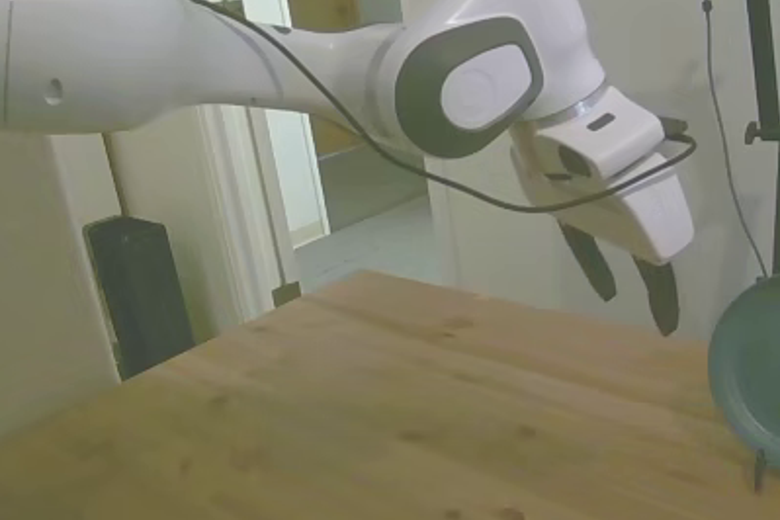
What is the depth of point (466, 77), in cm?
49.8
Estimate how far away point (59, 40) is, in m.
0.378
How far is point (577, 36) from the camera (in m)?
0.553
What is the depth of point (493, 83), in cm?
50.8
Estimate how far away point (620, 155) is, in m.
0.533
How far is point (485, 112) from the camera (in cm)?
51.0
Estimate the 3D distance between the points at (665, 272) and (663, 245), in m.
0.071
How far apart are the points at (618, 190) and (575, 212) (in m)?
0.103
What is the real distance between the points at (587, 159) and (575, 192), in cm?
8.9
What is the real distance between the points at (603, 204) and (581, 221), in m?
0.054
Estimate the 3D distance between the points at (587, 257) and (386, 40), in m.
0.285
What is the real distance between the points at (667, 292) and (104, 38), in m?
0.447
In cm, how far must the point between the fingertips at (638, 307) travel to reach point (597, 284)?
4.5
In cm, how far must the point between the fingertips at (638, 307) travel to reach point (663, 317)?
5.2
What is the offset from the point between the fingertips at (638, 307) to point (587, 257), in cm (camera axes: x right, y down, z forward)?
-4.3, -4.4, 1.5
